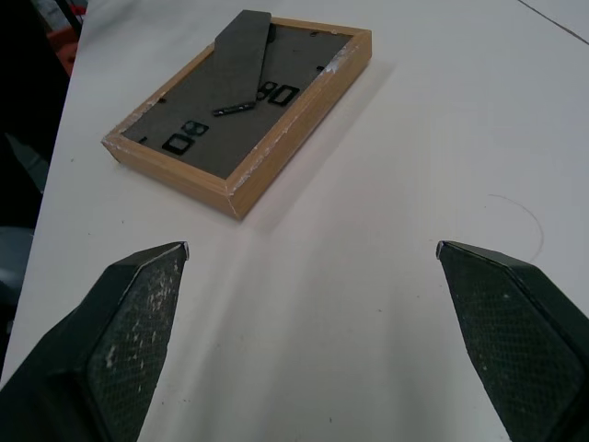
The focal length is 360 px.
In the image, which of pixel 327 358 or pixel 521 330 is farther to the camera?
pixel 327 358

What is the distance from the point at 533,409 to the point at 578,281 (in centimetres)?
10.1

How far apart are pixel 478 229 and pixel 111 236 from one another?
0.19 m

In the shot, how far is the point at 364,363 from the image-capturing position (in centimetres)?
13.9

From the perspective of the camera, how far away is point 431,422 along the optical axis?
0.12 metres

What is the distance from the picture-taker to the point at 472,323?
0.09 m

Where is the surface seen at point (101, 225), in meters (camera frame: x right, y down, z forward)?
(-0.111, 0.003, 0.214)

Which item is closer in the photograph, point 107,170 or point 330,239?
point 330,239

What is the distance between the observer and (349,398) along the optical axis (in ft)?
0.44

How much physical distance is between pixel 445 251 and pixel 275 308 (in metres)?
0.08

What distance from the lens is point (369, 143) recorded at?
0.21 metres

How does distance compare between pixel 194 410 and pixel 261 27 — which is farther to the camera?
pixel 261 27

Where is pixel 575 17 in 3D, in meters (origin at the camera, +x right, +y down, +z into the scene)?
(0.183, -0.131, 0.231)

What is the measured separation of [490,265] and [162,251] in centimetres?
7.6

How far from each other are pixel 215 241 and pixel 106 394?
0.13m

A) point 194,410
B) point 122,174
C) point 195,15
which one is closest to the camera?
point 194,410

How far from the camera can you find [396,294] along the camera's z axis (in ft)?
0.50

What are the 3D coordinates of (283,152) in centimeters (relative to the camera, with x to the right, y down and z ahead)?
(-0.3, -3.8, 20.1)

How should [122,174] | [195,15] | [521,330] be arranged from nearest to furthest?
[521,330]
[122,174]
[195,15]

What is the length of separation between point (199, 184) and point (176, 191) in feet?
0.13

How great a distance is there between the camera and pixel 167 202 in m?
0.21

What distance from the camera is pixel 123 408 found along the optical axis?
0.06 meters

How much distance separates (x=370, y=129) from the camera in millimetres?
215
